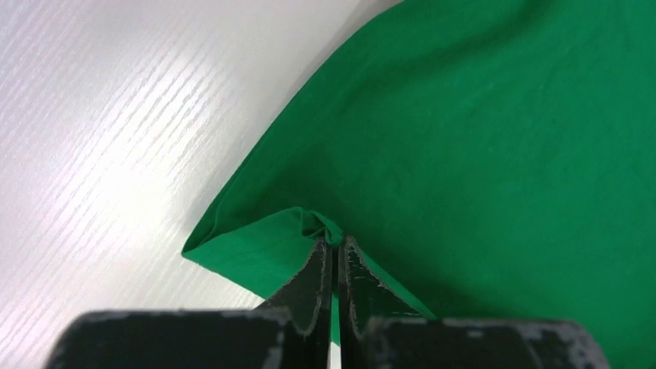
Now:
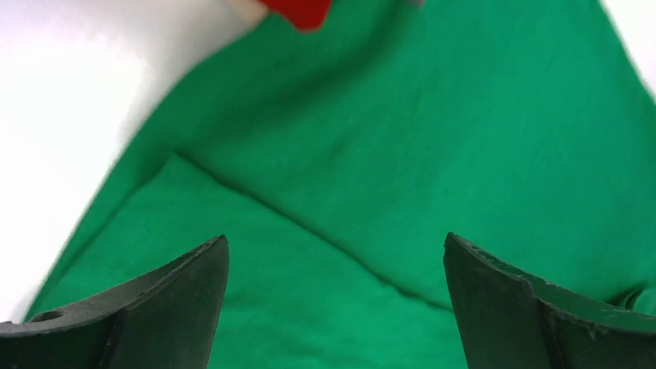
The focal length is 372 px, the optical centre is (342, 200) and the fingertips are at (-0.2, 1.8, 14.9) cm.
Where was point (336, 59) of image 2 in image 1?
[488, 26]
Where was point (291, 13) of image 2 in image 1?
out of view
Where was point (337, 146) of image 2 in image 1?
[475, 108]
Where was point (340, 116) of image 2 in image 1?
[482, 80]
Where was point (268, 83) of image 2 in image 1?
[427, 40]
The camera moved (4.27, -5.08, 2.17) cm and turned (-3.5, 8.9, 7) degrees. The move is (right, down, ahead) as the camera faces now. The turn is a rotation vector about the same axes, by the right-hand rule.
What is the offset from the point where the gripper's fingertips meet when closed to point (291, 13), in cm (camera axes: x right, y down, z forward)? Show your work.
Same point in image 1: out of view, so can't triangulate
Estimated depth ≈ 14.2 cm
Right of the camera = (x - centre x) × depth / focal length = (291 - 342) × 14.2 / 372 = -1.9 cm
Down from the camera = (y - centre y) × depth / focal length = (13 - 200) × 14.2 / 372 = -7.1 cm
From the fingertips = (right, down, depth) - fingertips = (-1.9, -7.1, 14.2) - (-0.2, 1.8, 14.9) = (-1.7, -8.9, -0.7) cm
Between the fingers? no
